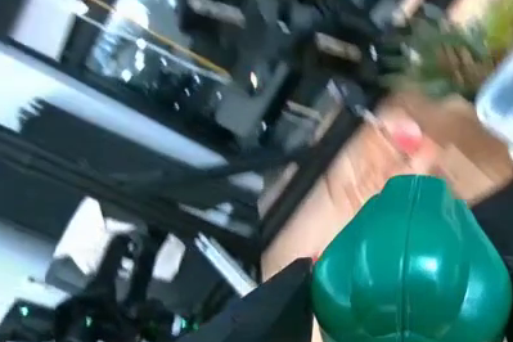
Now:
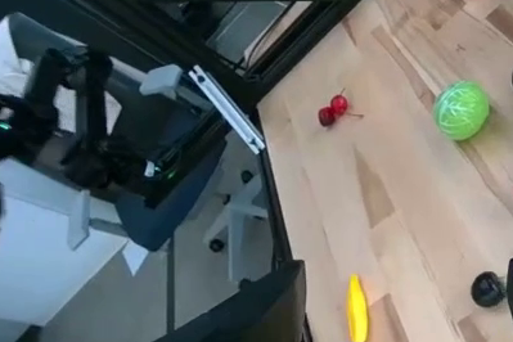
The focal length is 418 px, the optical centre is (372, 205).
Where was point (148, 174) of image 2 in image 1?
[175, 331]
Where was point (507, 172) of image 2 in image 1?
out of view
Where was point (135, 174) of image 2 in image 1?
[163, 332]
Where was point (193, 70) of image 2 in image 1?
[198, 238]
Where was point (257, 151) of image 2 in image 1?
hidden
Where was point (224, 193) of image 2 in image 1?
hidden
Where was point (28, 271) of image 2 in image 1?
out of view
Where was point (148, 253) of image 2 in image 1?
out of view
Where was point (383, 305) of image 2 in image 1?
out of view
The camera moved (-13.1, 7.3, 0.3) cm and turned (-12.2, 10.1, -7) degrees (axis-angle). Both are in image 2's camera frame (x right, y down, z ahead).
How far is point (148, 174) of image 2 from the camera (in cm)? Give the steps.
In image 1: (175, 331)
Lens distortion: small
Corrected for the turn = (175, 331) rotated by (12.2, -10.1, 7) degrees = (75, 216)
Shift in x = 75 - 148 = -73 px
Pixels from centre = 75 - 372 = -297 px
Depth = (focal length * move right - pixels from centre * move ahead) / shift = (418 * (-13.1) - (-297) * 0.3) / (-73) = (-5475.8 - (-89.1)) / (-73) = -5386.7 / (-73) = 73.8 cm
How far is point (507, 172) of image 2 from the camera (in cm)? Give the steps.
In image 1: out of view, so can't triangulate
Depth by eye: about 34.6 cm
